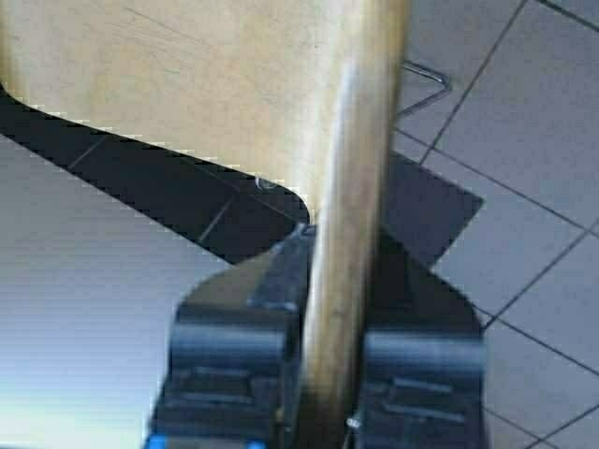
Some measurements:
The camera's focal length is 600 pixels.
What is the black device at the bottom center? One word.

Gripper

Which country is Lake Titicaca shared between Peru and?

Peru shares Lake Titicaca with Bolivia.

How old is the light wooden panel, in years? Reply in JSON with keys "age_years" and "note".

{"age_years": null, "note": "can't tell age from a photo"}

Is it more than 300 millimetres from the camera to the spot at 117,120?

Yes

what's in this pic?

A black gripper at the edge of a pale, curved wooden panel, with a smooth whitish surface at lower left and a tiled floor with dark lines behind.

